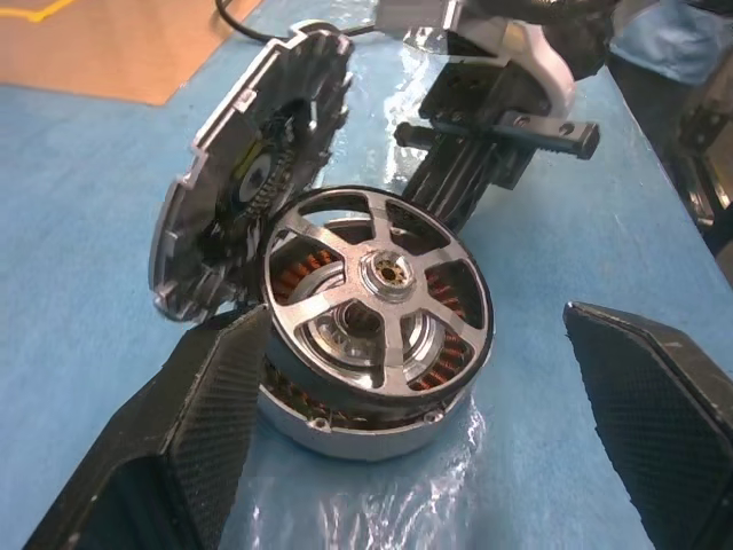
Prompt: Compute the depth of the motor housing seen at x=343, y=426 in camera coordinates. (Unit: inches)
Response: 5.3 inches

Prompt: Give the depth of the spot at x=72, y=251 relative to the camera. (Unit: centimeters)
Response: 21.1 centimeters

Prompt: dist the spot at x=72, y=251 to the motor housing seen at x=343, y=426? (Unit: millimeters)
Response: 163 millimeters

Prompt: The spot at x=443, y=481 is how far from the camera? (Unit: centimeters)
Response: 15.3 centimeters

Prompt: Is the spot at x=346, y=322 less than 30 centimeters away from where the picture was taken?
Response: Yep

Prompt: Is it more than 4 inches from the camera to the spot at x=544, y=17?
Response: Yep

